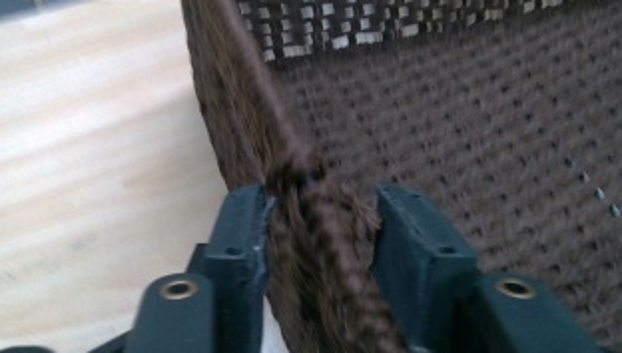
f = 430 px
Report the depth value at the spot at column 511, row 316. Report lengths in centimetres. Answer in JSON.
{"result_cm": 6.6}

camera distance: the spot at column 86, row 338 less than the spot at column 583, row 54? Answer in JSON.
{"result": true}

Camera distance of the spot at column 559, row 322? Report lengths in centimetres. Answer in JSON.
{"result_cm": 6.5}

